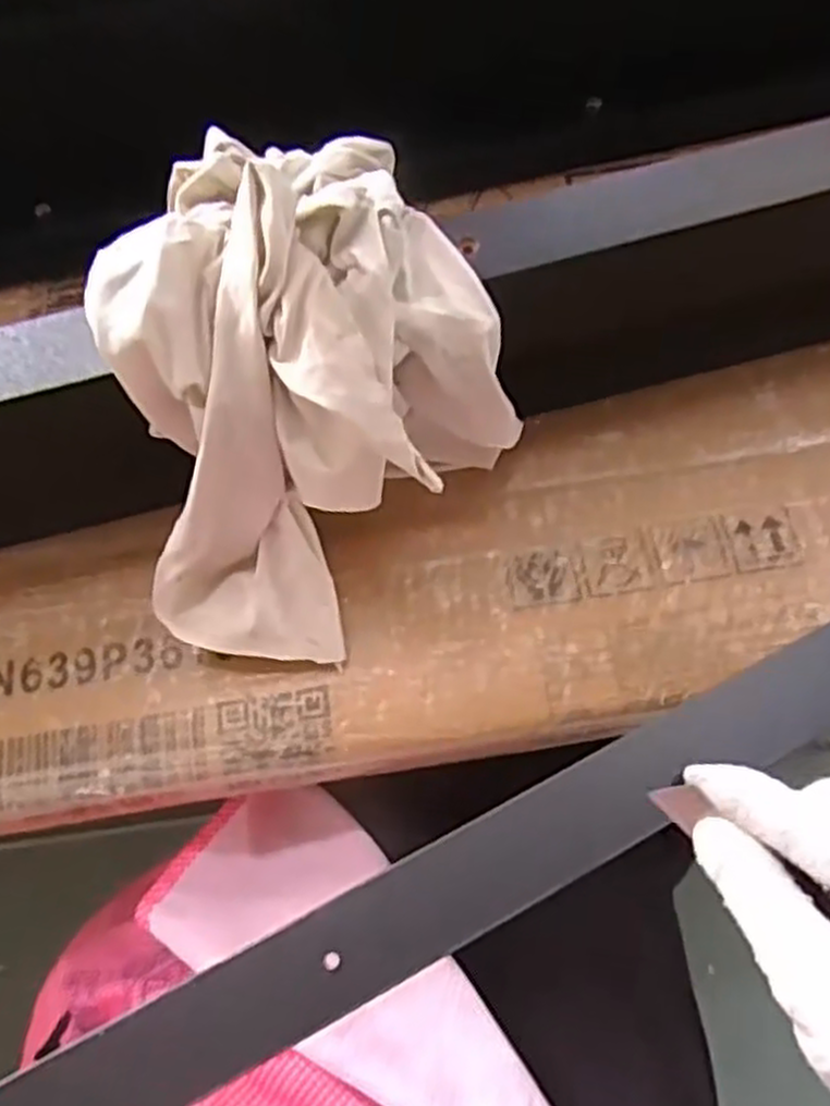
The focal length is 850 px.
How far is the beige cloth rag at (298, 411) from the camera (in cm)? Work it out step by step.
Edge pixels: (332, 140), (328, 665)
Real size ≈ 22.4 cm
Size in the image = sqrt((332 - 328)^2 + (665 - 140)^2) = 525 px
Distance from the camera = focal length * real size / size in the image = 850 * 22.4 / 525 = 36.3 cm
